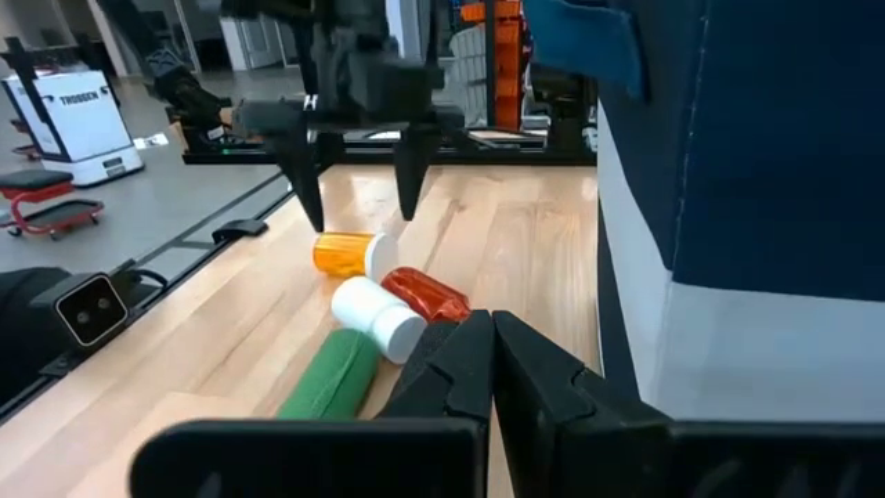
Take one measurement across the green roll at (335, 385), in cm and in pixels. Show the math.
Physical size ≈ 3.9 cm
Edges: (308, 367), (361, 402)
Size in pixels = √((361 − 308)² + (402 − 367)²) = 64 px
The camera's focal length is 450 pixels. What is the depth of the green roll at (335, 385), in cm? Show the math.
Depth = focal length × physical size ÷ size in pixels = 450 × 3.9 ÷ 64 = 27.4 cm
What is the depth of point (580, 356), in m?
0.311
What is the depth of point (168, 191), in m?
3.226
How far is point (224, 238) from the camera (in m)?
0.515
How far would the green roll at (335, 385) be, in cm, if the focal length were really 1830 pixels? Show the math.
Depth = focal length × physical size ÷ size in pixels = 1830 × 3.9 ÷ 64 = 111.5 cm
